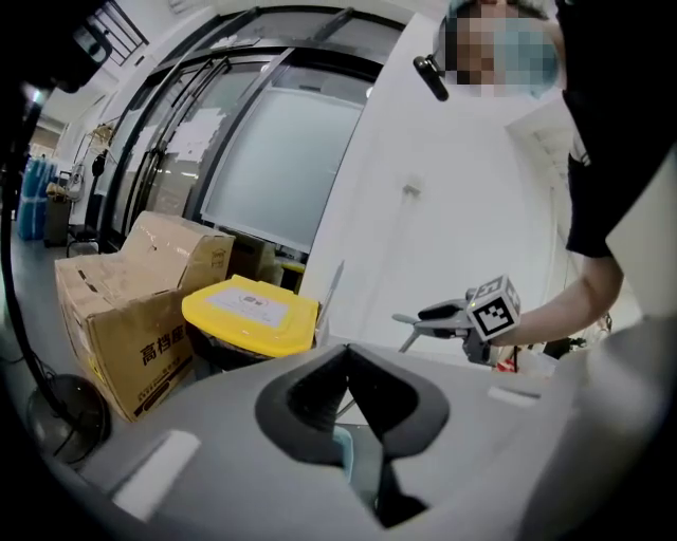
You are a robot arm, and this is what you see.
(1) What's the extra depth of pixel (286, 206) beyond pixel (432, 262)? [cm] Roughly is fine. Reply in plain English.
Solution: 21 cm.
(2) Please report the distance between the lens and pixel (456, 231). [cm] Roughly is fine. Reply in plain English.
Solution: 75 cm from the camera.
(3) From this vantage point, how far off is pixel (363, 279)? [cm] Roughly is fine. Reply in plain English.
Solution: 73 cm or so.
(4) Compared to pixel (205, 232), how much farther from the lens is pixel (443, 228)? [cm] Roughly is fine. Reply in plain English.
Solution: Close to 17 cm.
